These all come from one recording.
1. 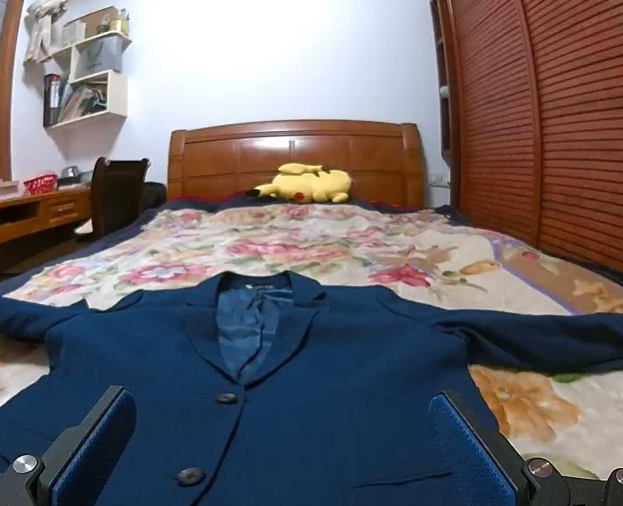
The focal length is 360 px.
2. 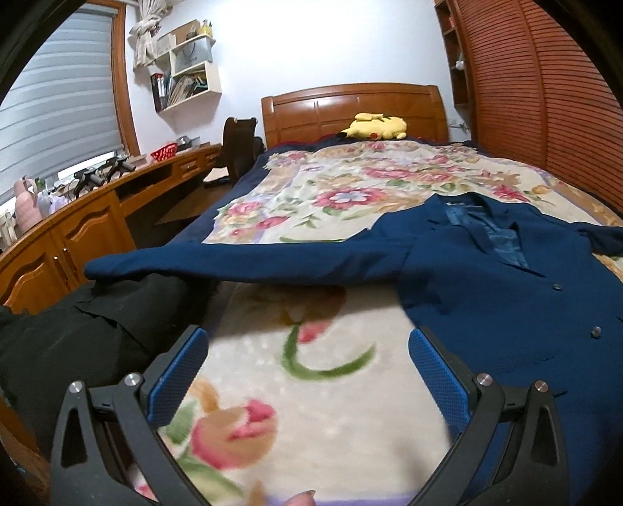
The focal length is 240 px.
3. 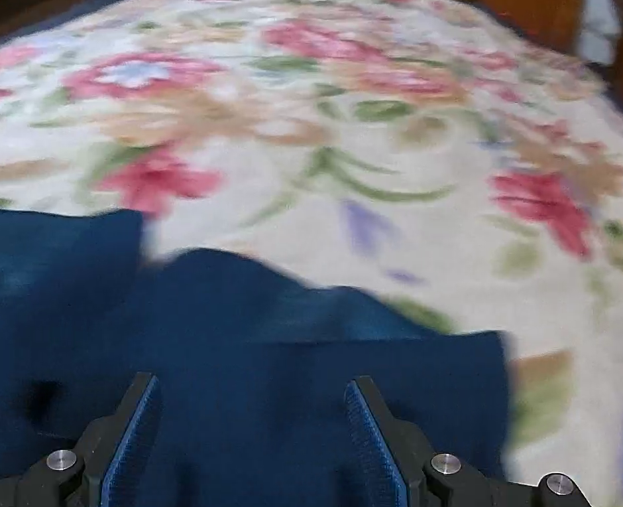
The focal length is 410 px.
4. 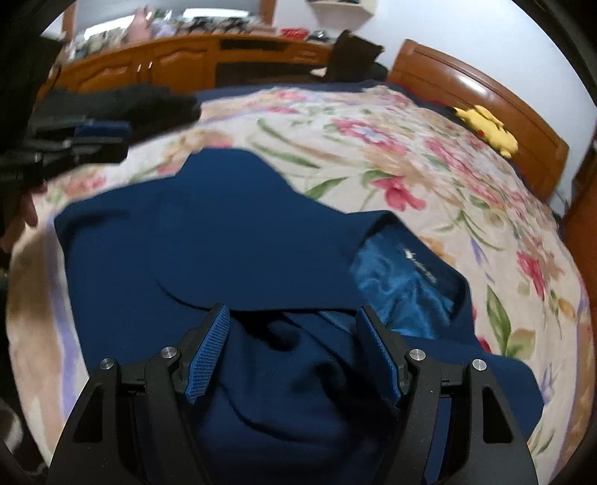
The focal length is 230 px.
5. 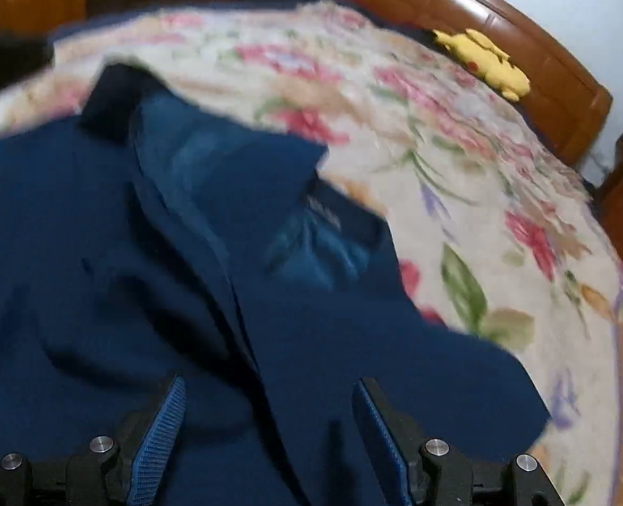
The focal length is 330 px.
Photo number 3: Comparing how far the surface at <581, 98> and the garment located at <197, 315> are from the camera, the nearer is the garment located at <197, 315>.
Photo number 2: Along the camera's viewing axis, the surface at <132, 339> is 163 millimeters out.
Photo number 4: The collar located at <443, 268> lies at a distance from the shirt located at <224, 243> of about 218 millimeters.
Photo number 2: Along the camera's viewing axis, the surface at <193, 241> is 555 millimeters out.
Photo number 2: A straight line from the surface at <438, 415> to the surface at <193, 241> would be 599 millimeters long.
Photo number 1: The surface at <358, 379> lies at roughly 315 millimeters from the camera.
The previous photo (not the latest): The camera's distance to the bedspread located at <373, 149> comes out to 433 millimeters.
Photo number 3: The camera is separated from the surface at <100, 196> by 293 millimeters.
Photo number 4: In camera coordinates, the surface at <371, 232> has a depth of 226 millimeters.
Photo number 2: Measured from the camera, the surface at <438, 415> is 148 millimeters away.
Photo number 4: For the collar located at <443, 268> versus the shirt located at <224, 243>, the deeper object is the collar.
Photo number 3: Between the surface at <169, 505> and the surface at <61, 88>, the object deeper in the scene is the surface at <61, 88>.
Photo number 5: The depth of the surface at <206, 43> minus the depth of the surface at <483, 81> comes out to -622 millimeters.
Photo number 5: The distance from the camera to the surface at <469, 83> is 1073 millimeters.
